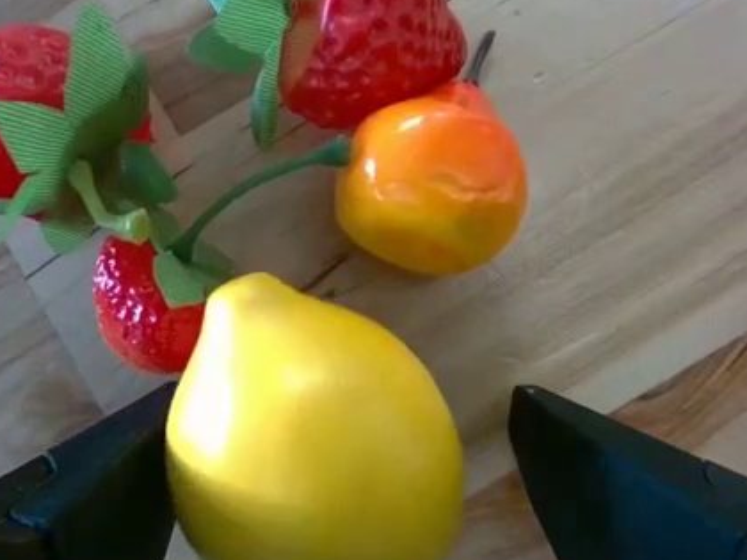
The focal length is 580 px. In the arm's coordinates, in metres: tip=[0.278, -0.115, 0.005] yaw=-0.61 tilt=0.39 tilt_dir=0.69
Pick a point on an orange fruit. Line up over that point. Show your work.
Orange fruit: at (429, 180)
Where the gripper would land: (348, 412)
Error right in the image ≈ 0.007 m
Error up in the image ≈ 0.038 m
Image right, in the arm's axes = (cos(yaw), sin(yaw)) = (cos(-0.61), sin(-0.61)) = (0.820, -0.573)
Image up, in the arm's axes = (-sin(yaw), cos(yaw)) = (0.573, 0.820)
Move = error right × image right + error up × image up = 0.007 × (0.820, -0.573) + 0.038 × (0.573, 0.820) = (0.028, 0.027) m
New position = tip + move = (0.278, -0.115) + (0.028, 0.027) = (0.306, -0.088) m
Distance to move = √(0.028² + 0.027²) = 0.039 m
Lined up before the move (within 0.02 m)? 0.039 ≥ 0.02, so no
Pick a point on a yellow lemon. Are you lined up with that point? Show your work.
Yellow lemon: at (315, 454)
Where the gripper would land: (348, 412)
Error right in the image ≈ -0.011 m
Error up in the image ≈ 0.001 m
Image right, in the arm's axes = (cos(yaw), sin(yaw)) = (cos(-0.61), sin(-0.61)) = (0.820, -0.573)
Image up, in the arm's axes = (-sin(yaw), cos(yaw)) = (0.573, 0.820)
Move = error right × image right + error up × image up = -0.011 × (0.820, -0.573) + 0.001 × (0.573, 0.820) = (-0.008, 0.007) m
New position = tip + move = (0.278, -0.115) + (-0.008, 0.007) = (0.270, -0.108) m
Distance to move = √((-0.008)² + 0.007²) = 0.011 m
Lined up (within 0.02 m)? 0.011 < 0.02, so yes
